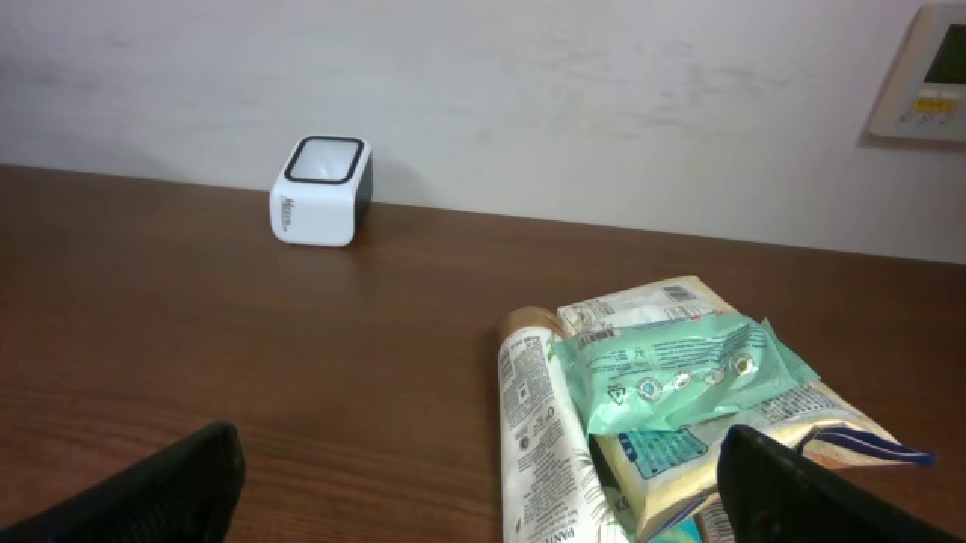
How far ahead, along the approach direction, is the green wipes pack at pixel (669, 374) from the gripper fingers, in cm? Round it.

Around 14cm

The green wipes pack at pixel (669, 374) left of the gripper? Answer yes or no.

No

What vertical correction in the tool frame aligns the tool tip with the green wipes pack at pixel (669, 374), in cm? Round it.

9cm down

